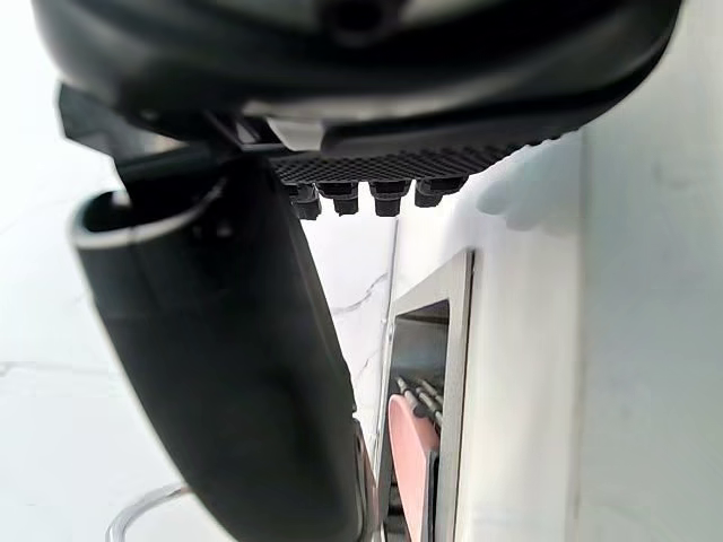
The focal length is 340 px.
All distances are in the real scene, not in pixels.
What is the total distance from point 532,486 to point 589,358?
0.035m

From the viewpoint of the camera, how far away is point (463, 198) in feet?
0.461

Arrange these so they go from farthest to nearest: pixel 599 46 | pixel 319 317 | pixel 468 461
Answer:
1. pixel 468 461
2. pixel 319 317
3. pixel 599 46

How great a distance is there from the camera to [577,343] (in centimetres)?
7.3

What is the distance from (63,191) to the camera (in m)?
0.449

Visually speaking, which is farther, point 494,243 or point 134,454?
point 134,454

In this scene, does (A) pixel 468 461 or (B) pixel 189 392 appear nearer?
(B) pixel 189 392

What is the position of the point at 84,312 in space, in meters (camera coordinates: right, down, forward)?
(-0.391, 0.048, 0.471)

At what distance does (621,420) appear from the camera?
0.060 meters

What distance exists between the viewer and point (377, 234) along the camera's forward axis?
519mm

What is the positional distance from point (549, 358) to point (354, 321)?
0.446 metres

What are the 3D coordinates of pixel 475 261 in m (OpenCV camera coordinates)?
(0.038, -0.006, 0.119)

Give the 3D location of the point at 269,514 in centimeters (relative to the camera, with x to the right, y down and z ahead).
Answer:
(-1.9, 4.6, 6.6)

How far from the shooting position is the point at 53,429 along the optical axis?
47.6 centimetres

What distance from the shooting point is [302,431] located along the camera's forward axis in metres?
0.065

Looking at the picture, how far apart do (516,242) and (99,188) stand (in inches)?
21.70

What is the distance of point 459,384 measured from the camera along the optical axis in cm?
11.4

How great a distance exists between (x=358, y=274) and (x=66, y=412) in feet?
1.504

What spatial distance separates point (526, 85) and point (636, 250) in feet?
0.121

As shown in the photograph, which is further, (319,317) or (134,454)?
(134,454)

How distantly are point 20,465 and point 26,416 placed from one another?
7.3 cm

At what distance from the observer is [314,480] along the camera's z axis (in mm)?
69

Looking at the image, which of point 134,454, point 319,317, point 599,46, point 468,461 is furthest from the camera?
point 134,454
